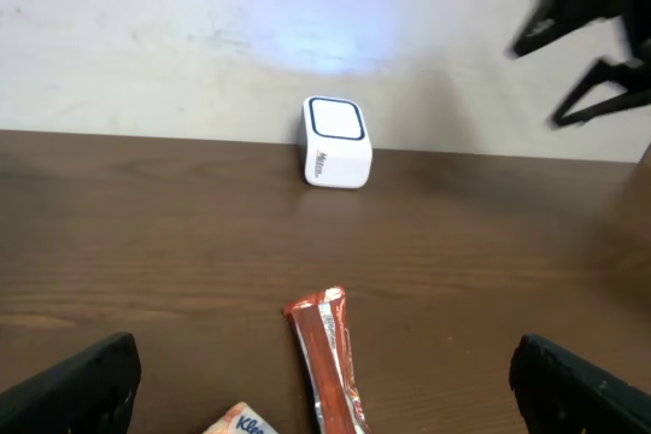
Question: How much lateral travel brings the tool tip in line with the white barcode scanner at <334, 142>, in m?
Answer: About 0.015 m to the right.

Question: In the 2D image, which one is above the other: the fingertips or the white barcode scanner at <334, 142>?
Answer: In the 2D image, the white barcode scanner at <334, 142> is above the fingertips.

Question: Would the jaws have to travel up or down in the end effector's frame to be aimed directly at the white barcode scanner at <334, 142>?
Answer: To aim directly at the white barcode scanner at <334, 142>, the end effector must shift, in its own frame, down.

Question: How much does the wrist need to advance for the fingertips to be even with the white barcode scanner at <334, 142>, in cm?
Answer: That'd be 41.9 cm.

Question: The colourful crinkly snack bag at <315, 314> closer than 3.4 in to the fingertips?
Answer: no

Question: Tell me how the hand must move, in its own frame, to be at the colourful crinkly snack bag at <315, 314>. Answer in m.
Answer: You'd move 0.005 m to the left, 0.129 m down and 0.170 m forward.

